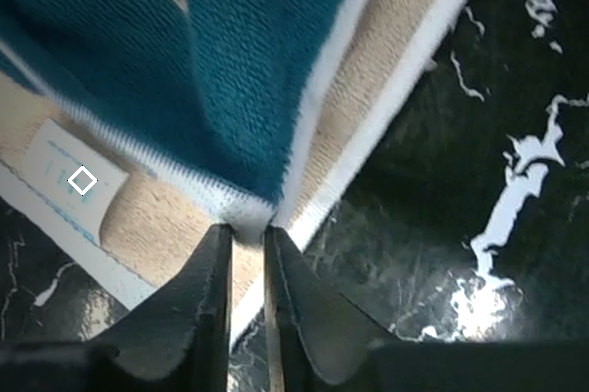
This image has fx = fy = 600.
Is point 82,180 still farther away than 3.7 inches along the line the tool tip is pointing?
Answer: No.
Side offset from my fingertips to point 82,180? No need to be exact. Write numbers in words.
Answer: Two inches to the left.
